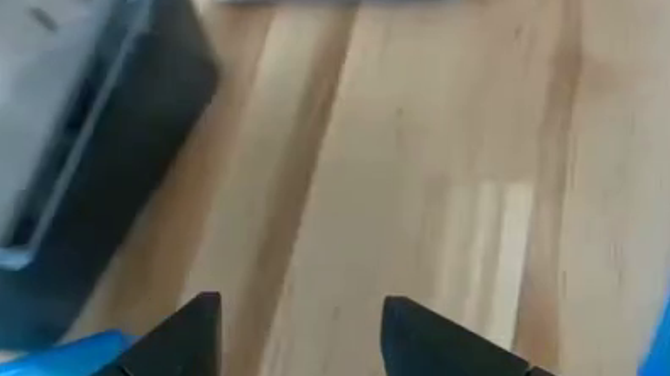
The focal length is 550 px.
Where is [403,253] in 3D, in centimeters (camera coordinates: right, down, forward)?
(2.6, 2.6, 21.7)

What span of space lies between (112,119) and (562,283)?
178 millimetres

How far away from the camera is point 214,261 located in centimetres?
23.0

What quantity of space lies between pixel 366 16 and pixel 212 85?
81mm

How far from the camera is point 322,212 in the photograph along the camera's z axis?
0.231 metres

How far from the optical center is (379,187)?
0.231 metres

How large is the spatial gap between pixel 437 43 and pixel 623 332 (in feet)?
0.458

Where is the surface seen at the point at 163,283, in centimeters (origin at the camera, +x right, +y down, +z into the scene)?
(-7.5, 4.2, 23.0)

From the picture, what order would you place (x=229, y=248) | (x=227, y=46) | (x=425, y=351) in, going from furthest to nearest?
(x=227, y=46) → (x=229, y=248) → (x=425, y=351)

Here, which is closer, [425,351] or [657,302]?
[425,351]

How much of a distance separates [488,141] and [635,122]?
0.052 m

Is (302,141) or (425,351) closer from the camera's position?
(425,351)

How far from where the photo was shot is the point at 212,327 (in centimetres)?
8.7

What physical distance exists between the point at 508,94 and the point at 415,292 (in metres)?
0.092

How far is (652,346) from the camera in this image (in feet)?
0.613

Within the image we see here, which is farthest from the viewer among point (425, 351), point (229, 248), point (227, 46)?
point (227, 46)

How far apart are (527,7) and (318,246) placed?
139 mm

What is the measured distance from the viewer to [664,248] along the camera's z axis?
0.663ft

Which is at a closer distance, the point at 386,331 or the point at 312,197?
the point at 386,331

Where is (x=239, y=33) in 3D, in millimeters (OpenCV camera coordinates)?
(-50, -79, 285)

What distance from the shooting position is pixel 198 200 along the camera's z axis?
0.245 meters

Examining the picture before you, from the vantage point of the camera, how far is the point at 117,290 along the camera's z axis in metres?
0.233

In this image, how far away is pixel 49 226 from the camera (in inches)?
7.55
